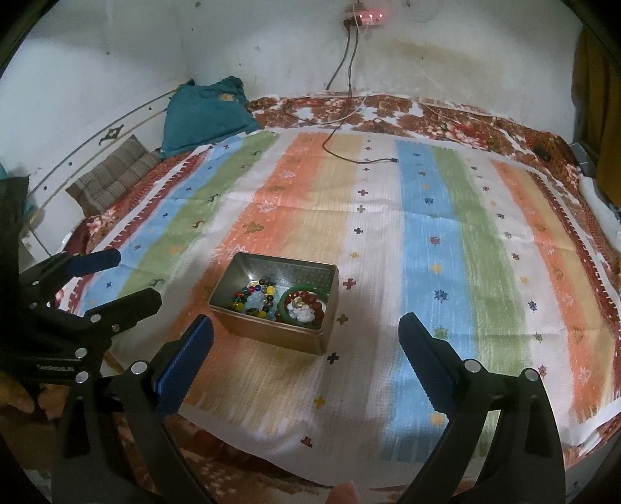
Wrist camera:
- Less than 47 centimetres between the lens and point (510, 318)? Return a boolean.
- true
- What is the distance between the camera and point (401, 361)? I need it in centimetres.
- about 24.6 centimetres
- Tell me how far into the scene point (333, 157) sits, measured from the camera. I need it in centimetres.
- about 59.2 centimetres
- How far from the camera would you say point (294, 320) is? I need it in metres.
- about 0.294 metres
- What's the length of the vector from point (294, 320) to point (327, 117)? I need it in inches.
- about 30.8 inches
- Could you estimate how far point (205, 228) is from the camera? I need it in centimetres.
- about 44.6 centimetres
